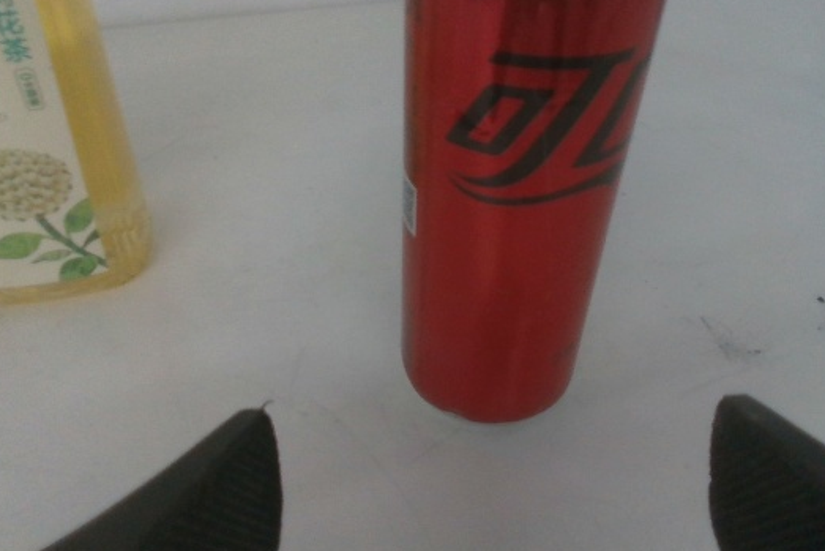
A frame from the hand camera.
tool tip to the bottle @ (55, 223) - 185 mm
